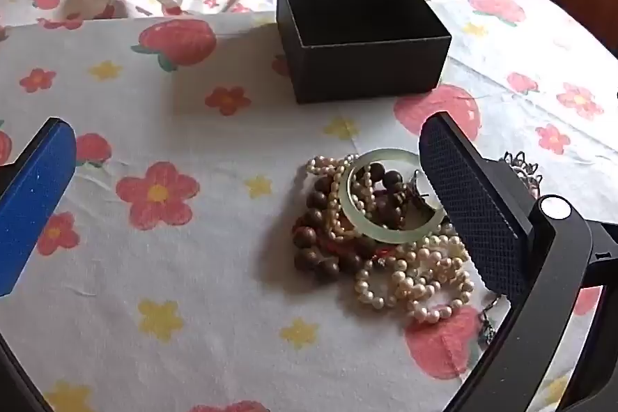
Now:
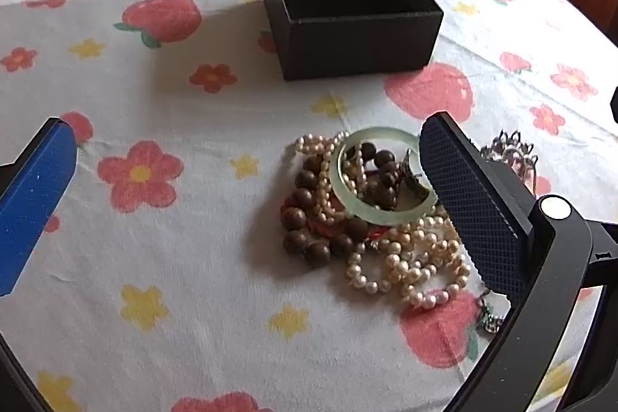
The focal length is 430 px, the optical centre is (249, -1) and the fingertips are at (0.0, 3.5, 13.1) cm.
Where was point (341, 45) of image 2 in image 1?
[353, 70]
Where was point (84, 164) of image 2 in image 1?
[102, 182]
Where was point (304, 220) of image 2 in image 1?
[314, 238]
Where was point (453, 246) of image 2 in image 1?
[458, 263]
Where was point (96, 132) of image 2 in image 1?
[114, 152]
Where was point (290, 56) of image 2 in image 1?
[303, 79]
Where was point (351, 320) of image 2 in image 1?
[359, 333]
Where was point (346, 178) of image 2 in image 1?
[356, 198]
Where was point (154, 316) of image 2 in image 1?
[170, 329]
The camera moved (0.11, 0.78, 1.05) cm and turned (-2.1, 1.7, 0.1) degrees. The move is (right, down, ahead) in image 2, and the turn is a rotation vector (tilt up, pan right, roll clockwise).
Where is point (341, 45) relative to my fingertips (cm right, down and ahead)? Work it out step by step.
In image 1: (353, 70)
Lens distortion: small
Without the rotation = (353, 70) rotated by (2.1, -1.7, -0.1) degrees = (339, 53)
Shift in y = 53 - 45 = 8 px, too small to triangulate
Estimated depth ~ 31.4 cm
Right of the camera ~ 6.9 cm
Down from the camera ~ 3.5 cm
From the fingertips = (right, down, depth) - fingertips = (6.9, 3.5, 31.4) - (0.0, 3.5, 13.1) = (6.9, 0.0, 18.3) cm
Would the fingertips close on that exact spot? no
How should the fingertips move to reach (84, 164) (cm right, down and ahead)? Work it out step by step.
In image 1: (102, 182)
Lens distortion: too large to triangulate
Estimated depth ~ 25.3 cm
Right of the camera ~ -10.8 cm
Down from the camera ~ 10.9 cm
From the fingertips = (right, down, depth) - fingertips = (-10.8, 10.9, 25.3) - (0.0, 3.5, 13.1) = (-10.8, 7.4, 12.2) cm
Would the fingertips close on that exact spot? no
